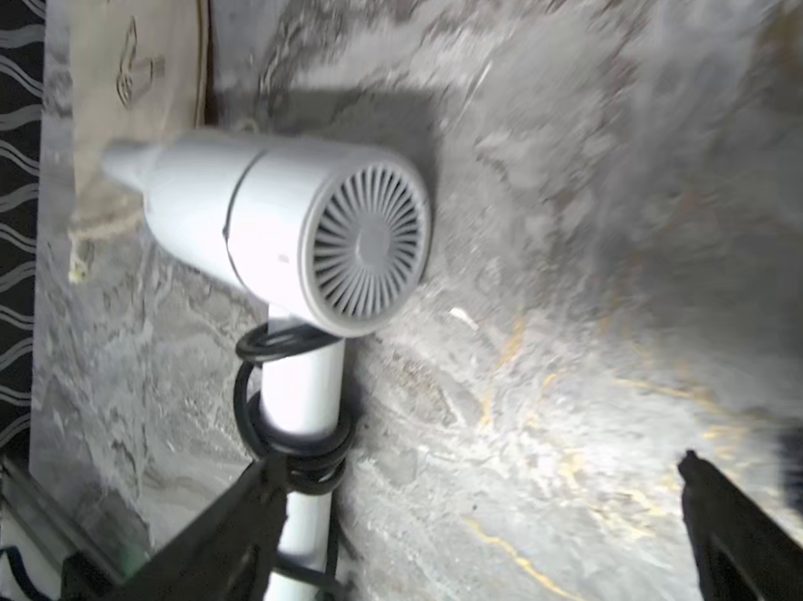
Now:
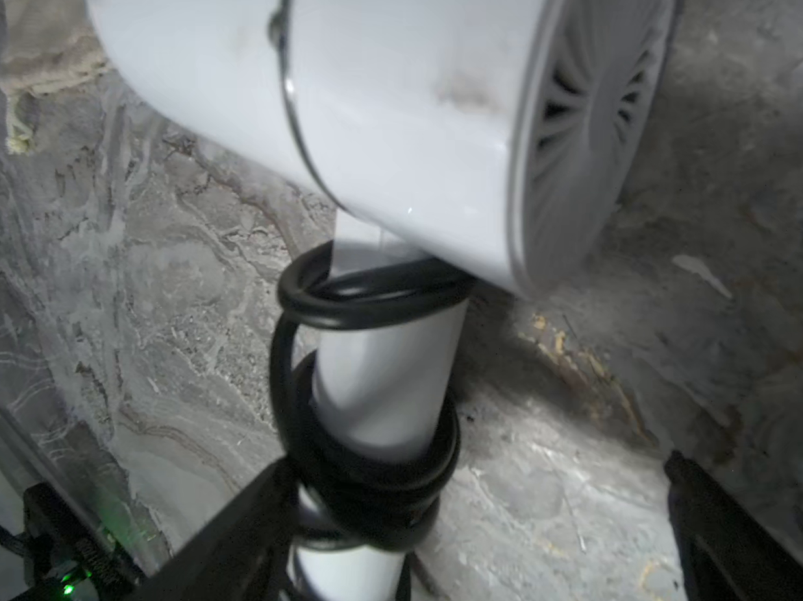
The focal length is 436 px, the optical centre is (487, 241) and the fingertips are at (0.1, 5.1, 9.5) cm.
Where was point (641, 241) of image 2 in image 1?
[437, 303]
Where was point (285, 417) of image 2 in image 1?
[245, 427]
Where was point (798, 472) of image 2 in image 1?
[516, 422]
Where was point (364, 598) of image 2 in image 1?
[305, 543]
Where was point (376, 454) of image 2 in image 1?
[300, 438]
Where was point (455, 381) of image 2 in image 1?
[354, 399]
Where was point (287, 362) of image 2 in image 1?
[244, 393]
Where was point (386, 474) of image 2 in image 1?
[305, 446]
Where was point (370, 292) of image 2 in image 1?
[281, 341]
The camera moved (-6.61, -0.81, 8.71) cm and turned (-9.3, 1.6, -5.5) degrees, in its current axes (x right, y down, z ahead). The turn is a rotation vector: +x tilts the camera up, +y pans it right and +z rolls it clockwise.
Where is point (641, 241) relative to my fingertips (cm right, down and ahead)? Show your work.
In image 1: (437, 303)
Lens distortion: small
Without the rotation = (437, 303) rotated by (9.3, -1.6, 5.5) degrees = (423, 226)
Shift in x = 423 - 641 = -218 px
Pixels from centre = 423 - 487 = -64 px
Depth = (focal length * move right - pixels from centre * move ahead) / shift = (436 * (-6.61) - (-64) * 8.71) / (-218) = (-2881.96 - (-557.44)) / (-218) = -2324.52 / (-218) = 10.7 cm
Right of the camera = (x - centre x) * depth / focal length = (641 - 487) * 10.7 / 436 = 3.8 cm
Down from the camera = (y - centre y) * depth / focal length = (241 - 241) * 10.7 / 436 = 0.0 cm
Offset = (right, down, depth) - fingertips = (3.8, 0.0, 10.7) - (0.1, 5.1, 9.5) = (3.7, -5.1, 1.2) cm
If I closed now, would that point be between the fingertips? no
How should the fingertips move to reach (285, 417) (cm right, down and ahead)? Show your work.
In image 1: (245, 427)
Lens distortion: small, but non-square pixels can throw off triangulation
Estimated depth ~ 9.4 cm
Right of the camera ~ -4.3 cm
Down from the camera ~ 3.6 cm
Offset = (right, down, depth) - fingertips = (-4.3, 3.6, 9.4) - (0.1, 5.1, 9.5) = (-4.4, -1.5, -0.1) cm
If I closed now, would that point be between the fingertips? maybe
